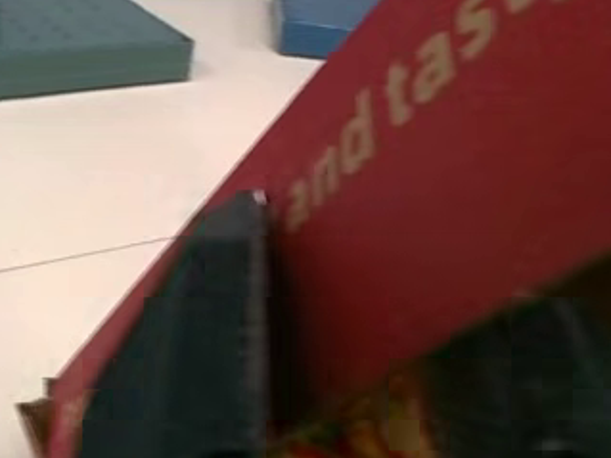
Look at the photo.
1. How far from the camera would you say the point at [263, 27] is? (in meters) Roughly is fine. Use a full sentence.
The camera sees the point at [263, 27] at a depth of 0.67 meters.
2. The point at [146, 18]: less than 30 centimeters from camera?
No
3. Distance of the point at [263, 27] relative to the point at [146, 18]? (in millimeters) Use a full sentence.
A string stretched from the point at [146, 18] to the point at [263, 27] would measure 154 millimeters.
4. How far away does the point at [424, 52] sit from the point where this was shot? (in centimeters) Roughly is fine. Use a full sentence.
The camera is separated from the point at [424, 52] by 7 centimeters.
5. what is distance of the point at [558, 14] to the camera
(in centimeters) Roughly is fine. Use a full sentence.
The point at [558, 14] lies at roughly 6 centimeters from the camera.
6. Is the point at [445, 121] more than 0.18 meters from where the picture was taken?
No
